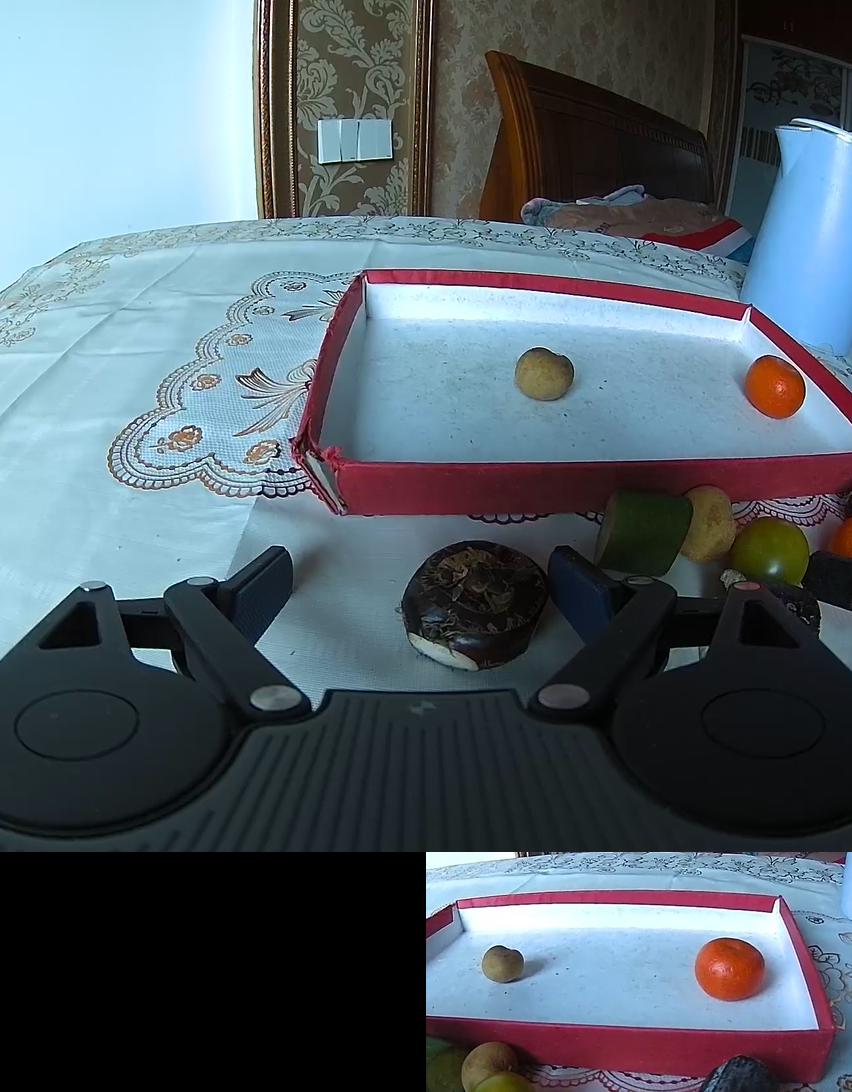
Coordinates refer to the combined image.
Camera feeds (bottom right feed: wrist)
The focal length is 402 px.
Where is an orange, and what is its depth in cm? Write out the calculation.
Location: (730, 968)
Endpoints: (694, 969), (765, 969)
Apparent size = 765 − 694 = 71 px
Actual size ≈ 4.4 cm
Distance from the camera = focal length × actual size ÷ apparent size = 402 × 4.4 ÷ 71 = 24.9 cm
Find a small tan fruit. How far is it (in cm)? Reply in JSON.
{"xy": [501, 963], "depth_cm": 26.8}
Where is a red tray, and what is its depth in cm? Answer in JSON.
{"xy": [580, 1045], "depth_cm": 19.0}
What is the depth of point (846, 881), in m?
0.379
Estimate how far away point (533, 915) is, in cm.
35.3
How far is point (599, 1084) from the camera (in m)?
0.196
